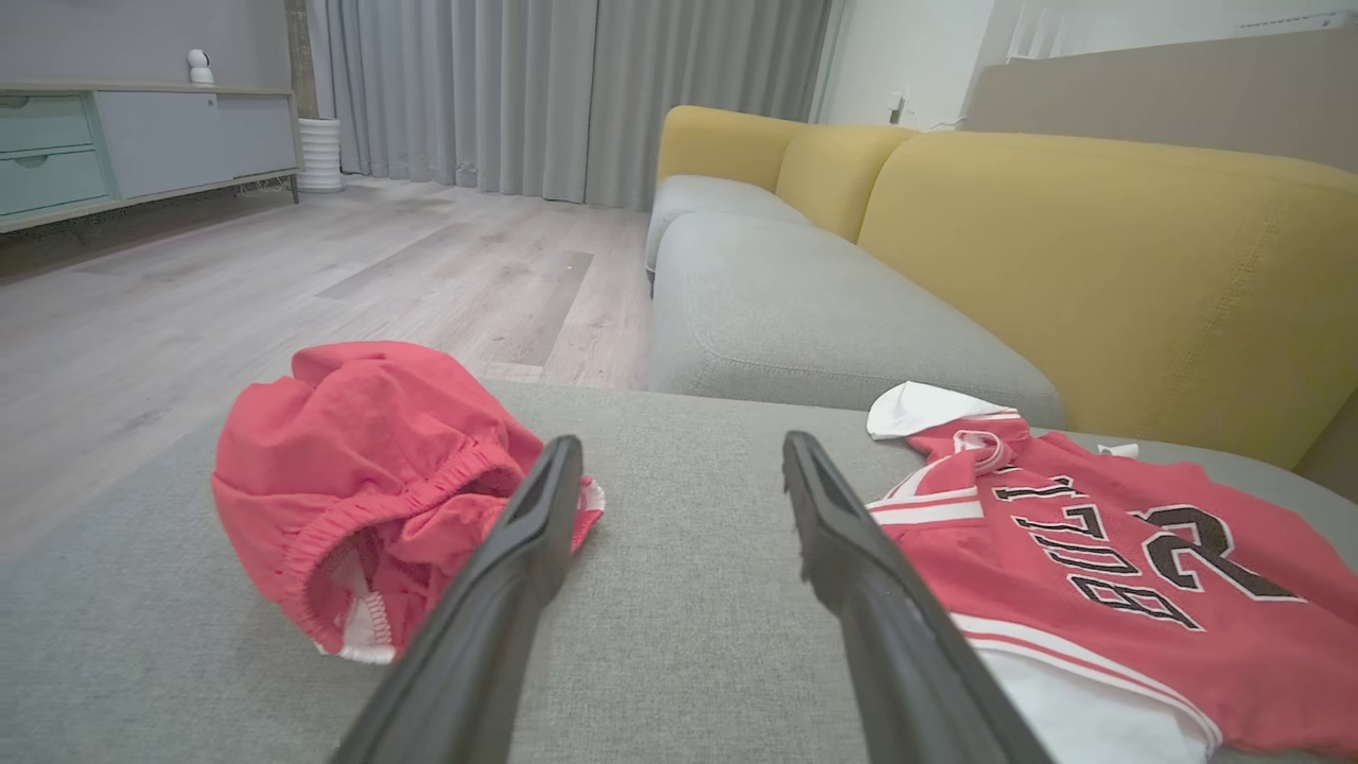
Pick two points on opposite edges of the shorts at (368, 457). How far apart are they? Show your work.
Actual span ≈ 13.5 cm
Edge pixels: (268, 598), (443, 353)
Apparent span = sqrt((443 - 268)^2 + (598 - 353)^2) = 301 px
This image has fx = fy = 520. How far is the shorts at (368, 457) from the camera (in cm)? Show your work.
Depth = focal length * actual span / apparent span = 520 * 13.5 / 301 = 23.3 cm
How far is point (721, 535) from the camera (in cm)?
29.7
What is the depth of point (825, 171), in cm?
193.7
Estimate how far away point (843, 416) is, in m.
0.465
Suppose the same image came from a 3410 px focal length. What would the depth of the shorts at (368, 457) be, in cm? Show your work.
Depth = focal length * actual span / apparent span = 3410 * 13.5 / 301 = 152.9 cm
